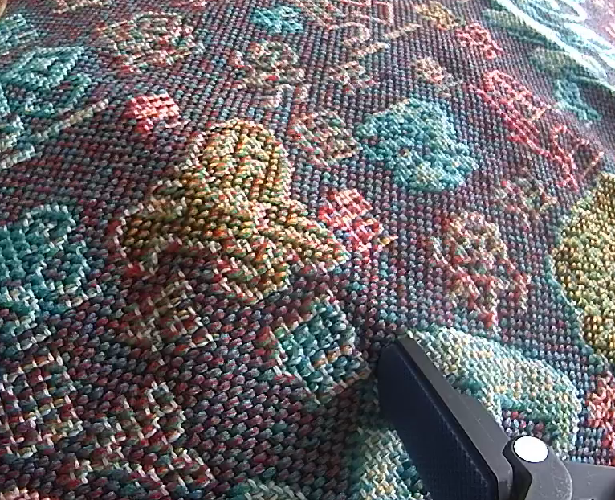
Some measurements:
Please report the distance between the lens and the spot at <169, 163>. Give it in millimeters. roughly 136 mm
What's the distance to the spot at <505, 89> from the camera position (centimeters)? roughly 19.9 cm
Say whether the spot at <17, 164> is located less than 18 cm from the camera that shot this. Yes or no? yes
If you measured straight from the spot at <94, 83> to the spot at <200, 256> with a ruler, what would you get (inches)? roughly 3.2 in
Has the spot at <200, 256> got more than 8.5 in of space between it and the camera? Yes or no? no
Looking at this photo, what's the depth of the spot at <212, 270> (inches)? roughly 4.8 in
